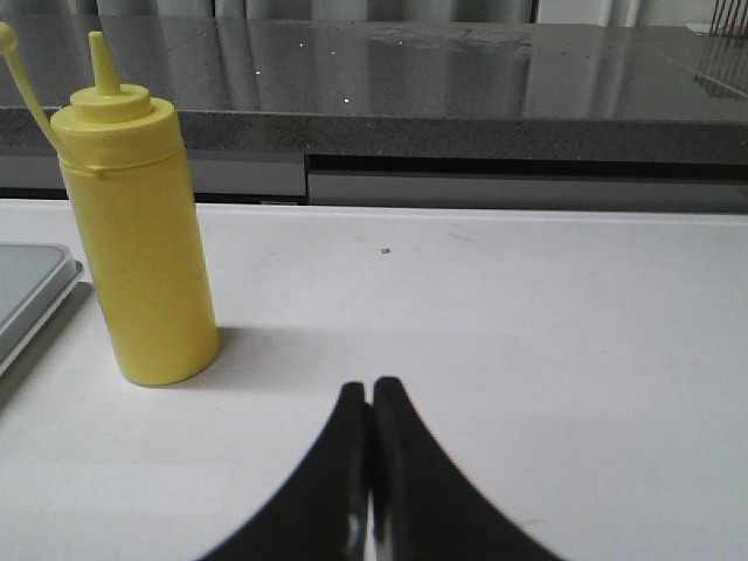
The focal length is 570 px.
Question: If the end effector travels 0.44 m straight along where it's pointed, does it stop short of the bottle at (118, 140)?
1) No 2) Yes
Answer: 1

Question: From what the wrist cam shows, up or down to be dead-on the bottle?
1) up 2) down
Answer: 1

Question: Exercise: find the lateral displacement from the fingertips to the bottle.
1) right: 0.124 m 2) left: 0.124 m
Answer: 2

